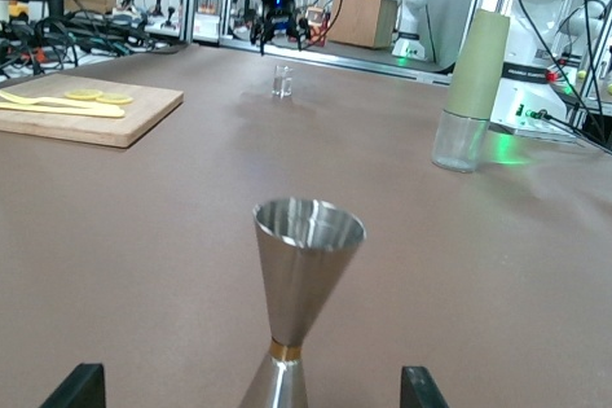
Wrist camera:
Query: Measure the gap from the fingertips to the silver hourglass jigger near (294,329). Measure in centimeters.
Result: ~5.4 centimeters
